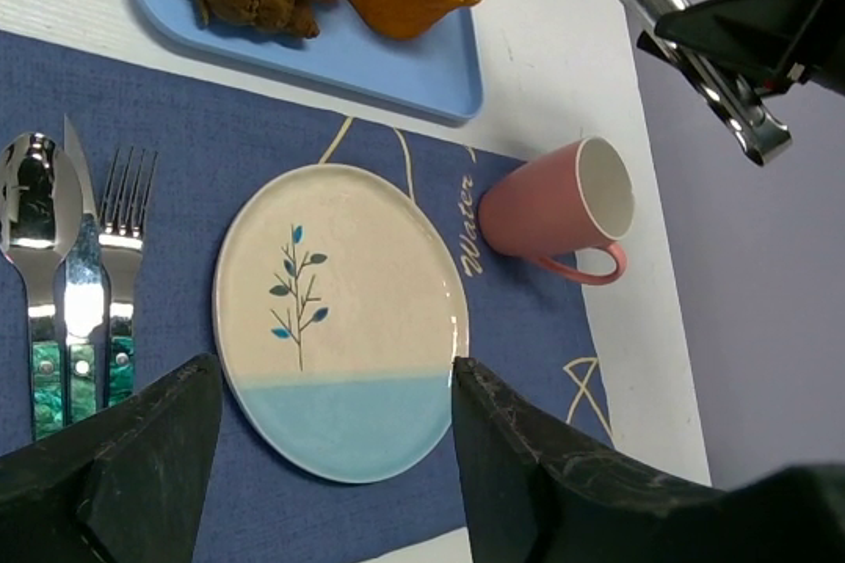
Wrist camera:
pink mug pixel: (566, 209)
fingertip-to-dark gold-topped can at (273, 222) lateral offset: No dark gold-topped can in view
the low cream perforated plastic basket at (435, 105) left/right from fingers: No low cream perforated plastic basket in this image
